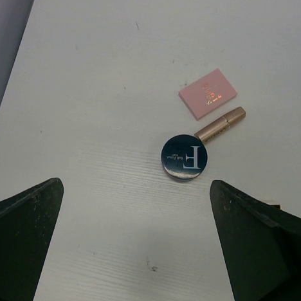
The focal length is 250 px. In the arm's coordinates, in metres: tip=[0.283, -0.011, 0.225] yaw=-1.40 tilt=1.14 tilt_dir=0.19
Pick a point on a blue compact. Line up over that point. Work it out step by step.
Blue compact: at (183, 156)
Where the gripper would land: (146, 205)
Gap right in the image ≈ 0.052 m
Gap up in the image ≈ 0.064 m
Image right, in the arm's axes = (cos(yaw), sin(yaw)) = (cos(-1.40), sin(-1.40)) = (0.170, -0.985)
Image up, in the arm's axes = (-sin(yaw), cos(yaw)) = (0.985, 0.170)
Move = gap right × image right + gap up × image up = 0.052 × (0.170, -0.985) + 0.064 × (0.985, 0.170) = (0.072, -0.040) m
Target = tip + move = (0.283, -0.011) + (0.072, -0.040) = (0.355, -0.051) m
Length of the move = √(0.072² + (-0.040)²) = 0.082 m
Already lined up (within 0.02 m)? 0.082 ≥ 0.02, so no
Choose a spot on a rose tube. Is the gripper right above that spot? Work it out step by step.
Rose tube: at (219, 123)
Where the gripper would land: (146, 205)
Gap right in the image ≈ 0.105 m
Gap up in the image ≈ 0.114 m
Image right, in the arm's axes = (cos(yaw), sin(yaw)) = (cos(-1.40), sin(-1.40)) = (0.170, -0.985)
Image up, in the arm's axes = (-sin(yaw), cos(yaw)) = (0.985, 0.170)
Move = gap right × image right + gap up × image up = 0.105 × (0.170, -0.985) + 0.114 × (0.985, 0.170) = (0.130, -0.084) m
Target = tip + move = (0.283, -0.011) + (0.130, -0.084) = (0.413, -0.095) m
Length of the move = √(0.130² + (-0.084)²) = 0.155 m
Lined up (within 0.02 m)? 0.155 ≥ 0.02, so no
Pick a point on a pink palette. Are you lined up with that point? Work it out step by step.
Pink palette: at (208, 94)
Where the gripper would land: (146, 205)
Gap right in the image ≈ 0.093 m
Gap up in the image ≈ 0.165 m
Image right, in the arm's axes = (cos(yaw), sin(yaw)) = (cos(-1.40), sin(-1.40)) = (0.170, -0.985)
Image up, in the arm's axes = (-sin(yaw), cos(yaw)) = (0.985, 0.170)
Move = gap right × image right + gap up × image up = 0.093 × (0.170, -0.985) + 0.165 × (0.985, 0.170) = (0.178, -0.064) m
Target = tip + move = (0.283, -0.011) + (0.178, -0.064) = (0.461, -0.075) m
Length of the move = √(0.178² + (-0.064)²) = 0.189 m
Lined up (within 0.02 m)? 0.189 ≥ 0.02, so no
